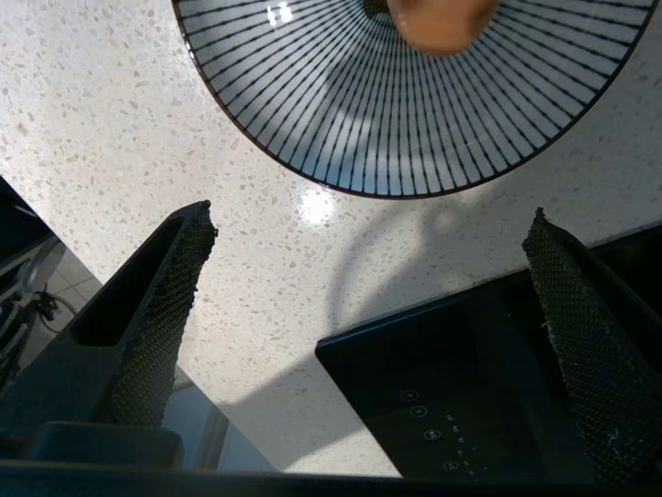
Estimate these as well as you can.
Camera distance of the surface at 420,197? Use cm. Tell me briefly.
The surface at 420,197 appears at a camera distance of 20.3 cm.

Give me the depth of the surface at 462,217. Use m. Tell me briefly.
Relative to the camera, the surface at 462,217 sits at a depth of 0.244 m.

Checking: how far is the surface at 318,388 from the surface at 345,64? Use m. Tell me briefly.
The surface at 318,388 and the surface at 345,64 are 0.224 m apart.

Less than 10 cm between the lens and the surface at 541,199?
no

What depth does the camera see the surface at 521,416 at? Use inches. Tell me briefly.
The camera sees the surface at 521,416 at a depth of 12.6 in.

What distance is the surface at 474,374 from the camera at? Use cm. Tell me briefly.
Along the camera's viewing axis, the surface at 474,374 is 30.0 cm out.

